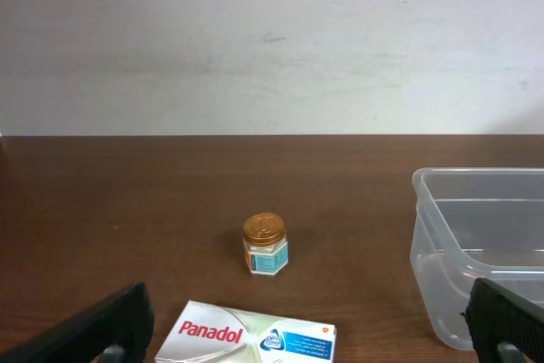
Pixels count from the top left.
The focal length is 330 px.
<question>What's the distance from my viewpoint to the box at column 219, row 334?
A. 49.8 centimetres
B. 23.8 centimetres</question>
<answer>B. 23.8 centimetres</answer>
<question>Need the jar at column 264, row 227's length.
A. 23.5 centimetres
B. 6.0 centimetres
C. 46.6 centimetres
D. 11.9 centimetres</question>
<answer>B. 6.0 centimetres</answer>
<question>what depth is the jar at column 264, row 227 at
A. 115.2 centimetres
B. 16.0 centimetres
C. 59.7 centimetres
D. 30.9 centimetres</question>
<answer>D. 30.9 centimetres</answer>
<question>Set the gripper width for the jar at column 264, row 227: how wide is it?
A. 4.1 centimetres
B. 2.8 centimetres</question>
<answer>A. 4.1 centimetres</answer>
